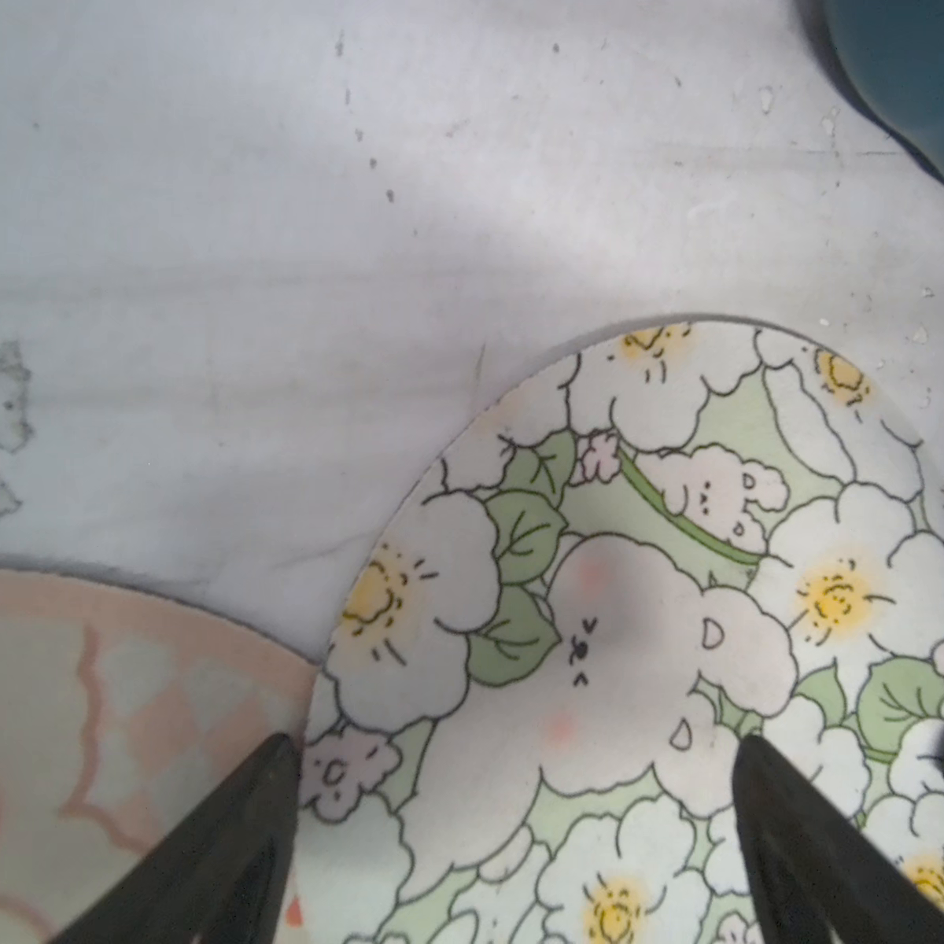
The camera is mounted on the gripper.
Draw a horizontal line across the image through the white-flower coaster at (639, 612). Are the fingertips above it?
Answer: no
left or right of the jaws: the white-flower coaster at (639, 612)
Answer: right
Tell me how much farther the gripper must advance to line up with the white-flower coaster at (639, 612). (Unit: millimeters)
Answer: 26
